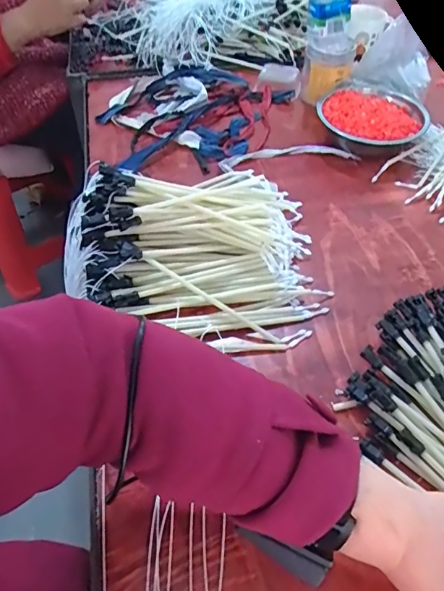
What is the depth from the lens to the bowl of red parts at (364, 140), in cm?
69.8
